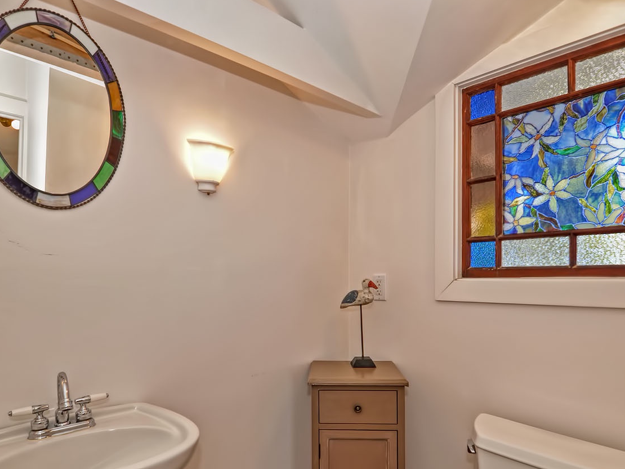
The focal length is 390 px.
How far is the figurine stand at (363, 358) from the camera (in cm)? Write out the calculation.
Endpoints: (359, 305), (374, 367)
Real size ≈ 30.4 cm
Size in the image = √((374 − 359)² + (367 − 305)²) = 64 px
Depth = focal length × real size / size in the image = 390 × 30.4 / 64 = 185.2 cm
